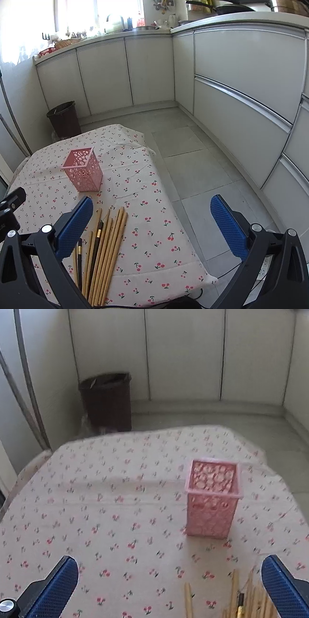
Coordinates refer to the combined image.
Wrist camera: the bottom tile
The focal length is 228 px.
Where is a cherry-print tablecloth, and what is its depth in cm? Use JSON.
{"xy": [105, 520], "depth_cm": 38.7}
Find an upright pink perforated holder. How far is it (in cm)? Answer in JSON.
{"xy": [213, 504], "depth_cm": 30.0}
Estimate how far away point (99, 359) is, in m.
1.008
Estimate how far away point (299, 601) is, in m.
0.070
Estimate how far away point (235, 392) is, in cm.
116.8
